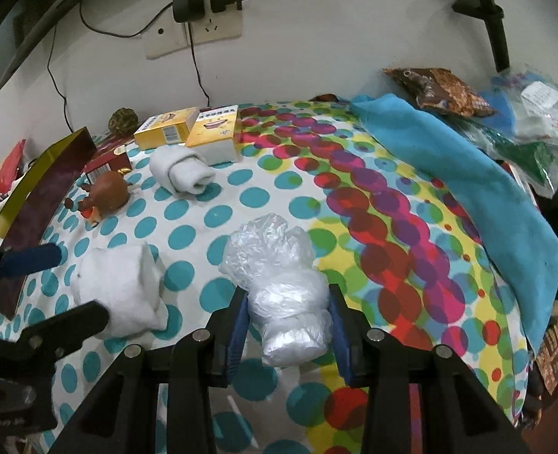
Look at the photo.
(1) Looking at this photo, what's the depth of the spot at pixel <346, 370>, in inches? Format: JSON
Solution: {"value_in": 2.7}
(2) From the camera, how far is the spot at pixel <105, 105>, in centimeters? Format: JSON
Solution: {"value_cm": 34.0}
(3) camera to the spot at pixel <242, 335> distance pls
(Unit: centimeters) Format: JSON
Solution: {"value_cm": 9.2}
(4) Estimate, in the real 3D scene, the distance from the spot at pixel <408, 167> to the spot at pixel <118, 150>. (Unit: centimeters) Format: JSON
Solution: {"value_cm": 33.2}
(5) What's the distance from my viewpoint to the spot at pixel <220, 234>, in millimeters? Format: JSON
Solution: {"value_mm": 169}
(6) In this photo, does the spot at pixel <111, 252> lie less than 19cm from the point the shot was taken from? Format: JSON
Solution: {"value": true}
